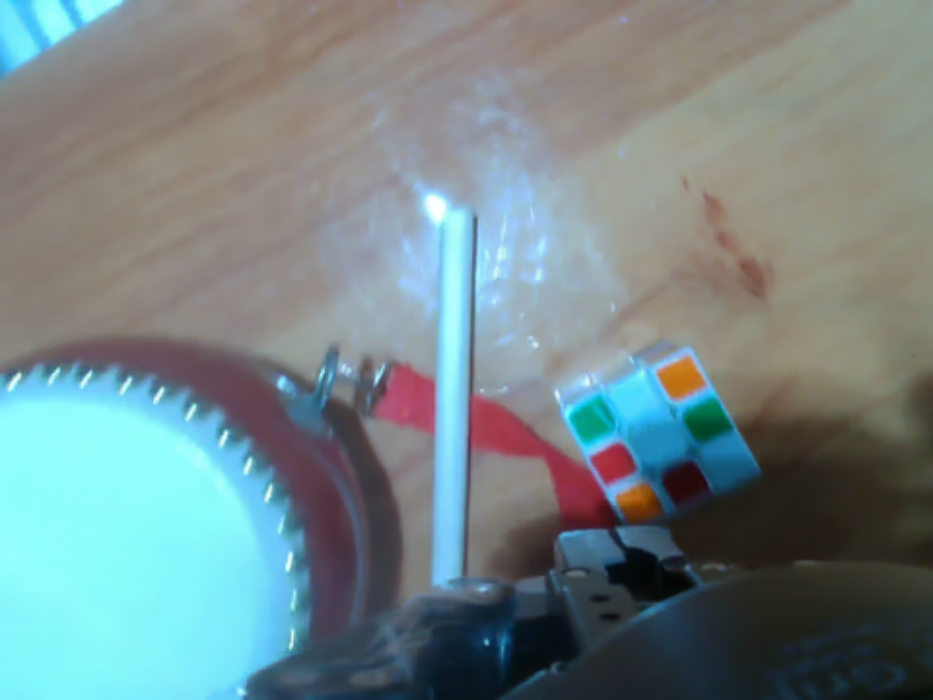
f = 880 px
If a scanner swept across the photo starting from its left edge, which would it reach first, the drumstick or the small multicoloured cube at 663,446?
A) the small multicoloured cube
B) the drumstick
B
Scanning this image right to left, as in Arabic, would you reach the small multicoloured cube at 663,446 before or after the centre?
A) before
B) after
A
